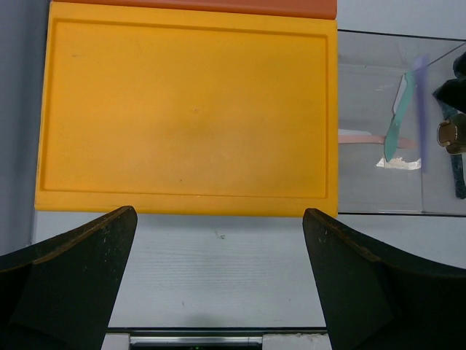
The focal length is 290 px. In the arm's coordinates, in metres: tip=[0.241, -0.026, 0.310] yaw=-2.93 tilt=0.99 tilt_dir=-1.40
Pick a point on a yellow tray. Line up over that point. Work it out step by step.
Yellow tray: at (178, 112)
Where the gripper would land: (216, 211)
Error right in the image ≈ -0.030 m
Error up in the image ≈ 0.076 m
Image right, in the arm's axes = (cos(yaw), sin(yaw)) = (cos(-2.93), sin(-2.93)) = (-0.978, -0.210)
Image up, in the arm's axes = (-sin(yaw), cos(yaw)) = (0.210, -0.978)
Move = error right × image right + error up × image up = -0.030 × (-0.978, -0.210) + 0.076 × (0.210, -0.978) = (0.045, -0.068) m
Target = tip + move = (0.241, -0.026) + (0.045, -0.068) = (0.286, -0.094) m
Length of the move = √(0.045² + (-0.068)²) = 0.082 m
Lined up before moving (within 0.02 m)? 0.082 ≥ 0.02, so no
